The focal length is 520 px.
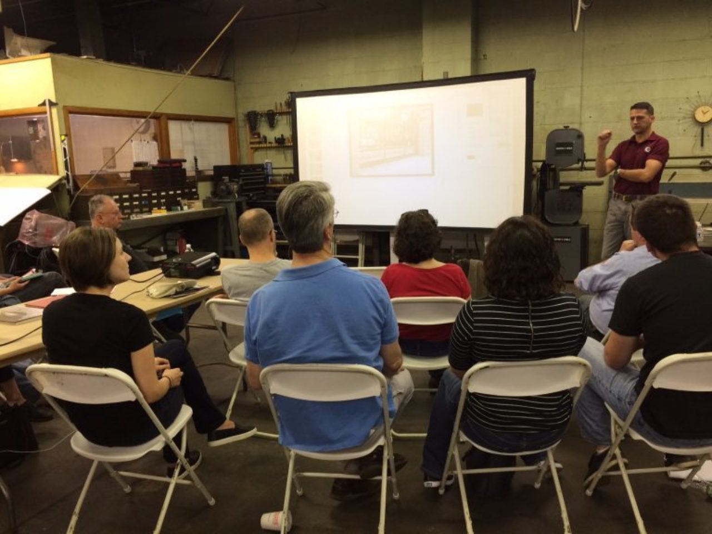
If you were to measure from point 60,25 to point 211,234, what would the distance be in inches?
184

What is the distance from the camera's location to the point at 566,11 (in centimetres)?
572

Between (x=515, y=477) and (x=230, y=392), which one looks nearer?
(x=515, y=477)

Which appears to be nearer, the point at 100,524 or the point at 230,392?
the point at 100,524

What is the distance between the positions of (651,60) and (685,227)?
4774mm

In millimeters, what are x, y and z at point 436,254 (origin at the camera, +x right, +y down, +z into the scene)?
(442, -68, 2818)

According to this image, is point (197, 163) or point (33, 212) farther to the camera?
point (197, 163)

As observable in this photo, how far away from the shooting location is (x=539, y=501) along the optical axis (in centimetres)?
204

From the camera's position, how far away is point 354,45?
6863mm

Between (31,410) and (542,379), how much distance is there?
2763 millimetres

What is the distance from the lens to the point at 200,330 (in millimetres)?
4406

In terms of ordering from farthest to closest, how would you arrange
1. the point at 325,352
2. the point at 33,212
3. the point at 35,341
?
1. the point at 33,212
2. the point at 35,341
3. the point at 325,352

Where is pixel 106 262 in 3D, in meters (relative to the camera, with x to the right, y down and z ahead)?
(-0.84, -0.01, 1.73)

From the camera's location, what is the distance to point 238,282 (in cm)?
248

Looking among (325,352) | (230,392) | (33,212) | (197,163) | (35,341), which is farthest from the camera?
(197,163)

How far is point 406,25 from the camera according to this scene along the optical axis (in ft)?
21.5

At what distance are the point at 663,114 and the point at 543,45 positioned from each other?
59.3 inches

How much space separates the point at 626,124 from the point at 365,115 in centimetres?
290

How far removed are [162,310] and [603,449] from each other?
2.05m

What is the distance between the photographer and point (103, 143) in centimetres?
650

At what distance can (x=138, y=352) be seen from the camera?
171cm

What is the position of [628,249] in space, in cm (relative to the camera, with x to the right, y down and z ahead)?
(133, -9, 252)

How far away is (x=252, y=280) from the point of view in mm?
2480
